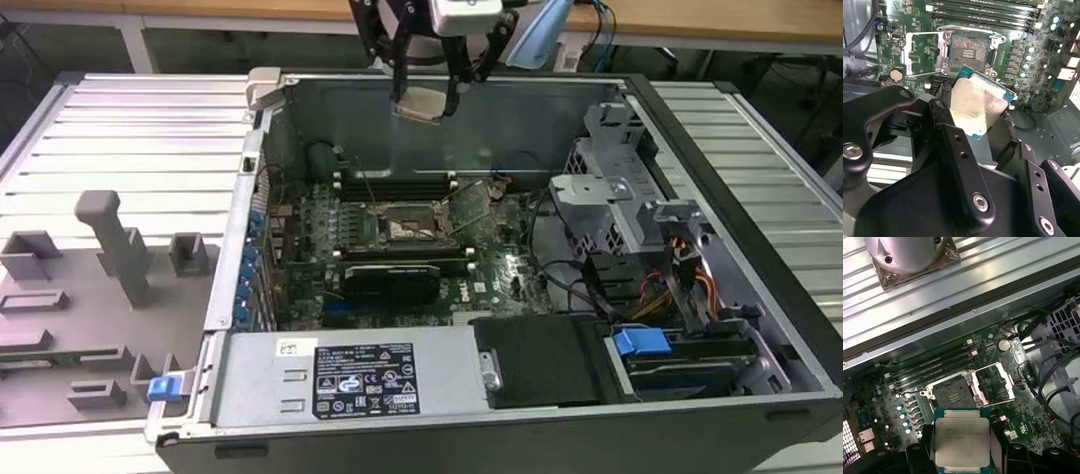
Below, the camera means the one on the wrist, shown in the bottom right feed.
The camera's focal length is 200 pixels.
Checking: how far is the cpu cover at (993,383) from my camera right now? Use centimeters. Approximately 33.7 cm.
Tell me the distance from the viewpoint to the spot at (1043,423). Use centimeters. Approximately 33.4 cm.
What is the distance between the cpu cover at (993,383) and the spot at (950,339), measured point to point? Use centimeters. Approximately 10.3 cm.
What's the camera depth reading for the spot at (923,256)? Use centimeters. Approximately 33.4 cm.
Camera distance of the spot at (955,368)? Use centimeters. Approximately 33.4 cm.
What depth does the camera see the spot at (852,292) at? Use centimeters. Approximately 36.6 cm.
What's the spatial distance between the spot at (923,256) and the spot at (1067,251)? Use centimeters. Approximately 27.0 cm.
